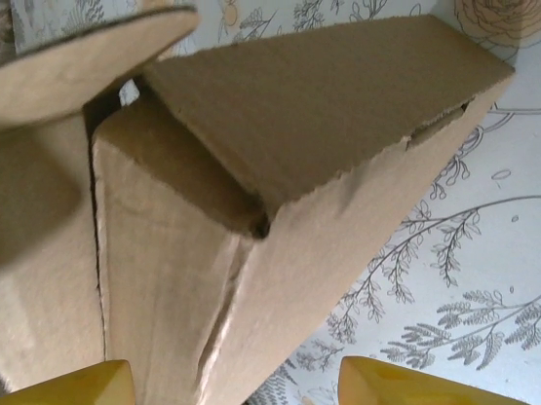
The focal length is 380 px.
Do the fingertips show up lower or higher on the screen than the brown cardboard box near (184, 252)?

Lower

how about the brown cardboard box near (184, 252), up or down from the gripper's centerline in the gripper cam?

Up

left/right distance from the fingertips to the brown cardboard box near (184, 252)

Left by 1.0 cm

